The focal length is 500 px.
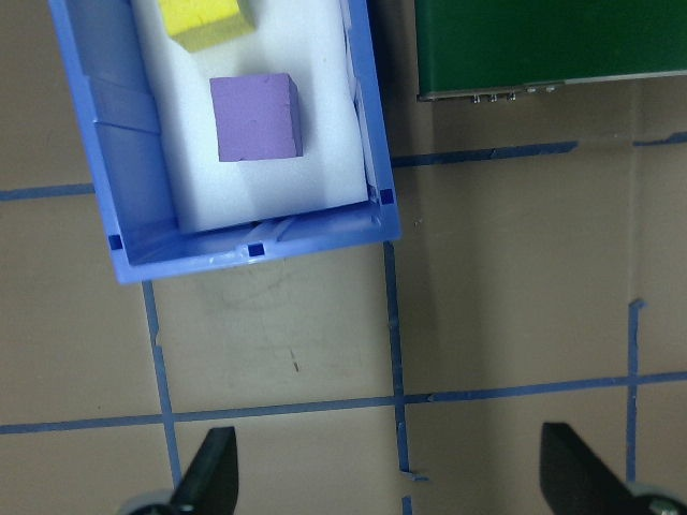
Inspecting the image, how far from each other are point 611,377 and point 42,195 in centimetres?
59.1

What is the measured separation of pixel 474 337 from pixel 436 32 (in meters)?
0.285

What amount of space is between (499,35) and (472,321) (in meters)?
0.260

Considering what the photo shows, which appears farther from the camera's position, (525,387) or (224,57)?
(525,387)

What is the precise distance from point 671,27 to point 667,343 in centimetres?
29.8

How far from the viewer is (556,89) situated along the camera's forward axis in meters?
0.453

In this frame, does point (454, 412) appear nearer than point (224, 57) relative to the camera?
No

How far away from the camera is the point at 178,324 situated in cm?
50.0

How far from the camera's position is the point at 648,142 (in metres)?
0.461

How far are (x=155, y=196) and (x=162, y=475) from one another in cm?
31.5

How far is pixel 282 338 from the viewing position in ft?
1.644

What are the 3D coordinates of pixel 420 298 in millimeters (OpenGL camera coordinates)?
(72, -40, -492)

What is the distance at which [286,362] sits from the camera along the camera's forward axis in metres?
0.506

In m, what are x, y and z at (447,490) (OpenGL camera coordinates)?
(0.106, -0.249, -0.530)

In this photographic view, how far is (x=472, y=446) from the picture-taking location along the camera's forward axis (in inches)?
20.48

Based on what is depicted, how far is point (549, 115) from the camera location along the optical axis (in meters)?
0.458

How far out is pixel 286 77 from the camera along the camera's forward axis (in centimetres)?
36.8

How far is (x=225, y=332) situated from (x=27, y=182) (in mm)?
237

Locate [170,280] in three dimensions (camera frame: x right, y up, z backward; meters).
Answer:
(-0.176, -0.022, -0.492)

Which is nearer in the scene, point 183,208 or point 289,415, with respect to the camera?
point 183,208

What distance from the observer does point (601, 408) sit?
511 mm
